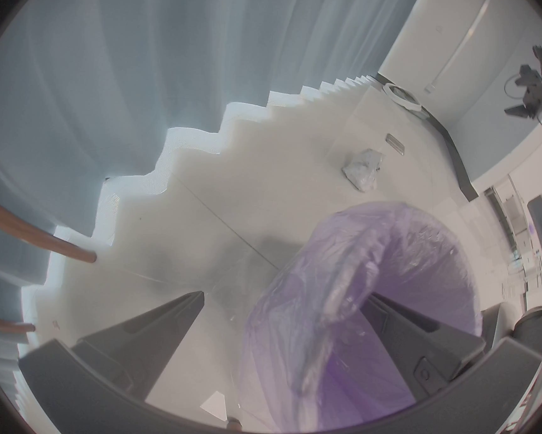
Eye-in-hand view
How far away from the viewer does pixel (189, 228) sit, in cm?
32.1 cm
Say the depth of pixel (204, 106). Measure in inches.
13.3 in
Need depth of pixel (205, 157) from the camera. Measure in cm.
41.2 cm
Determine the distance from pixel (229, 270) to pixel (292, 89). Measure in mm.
703 mm
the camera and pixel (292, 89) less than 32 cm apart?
no
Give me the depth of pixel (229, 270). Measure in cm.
29.7 cm
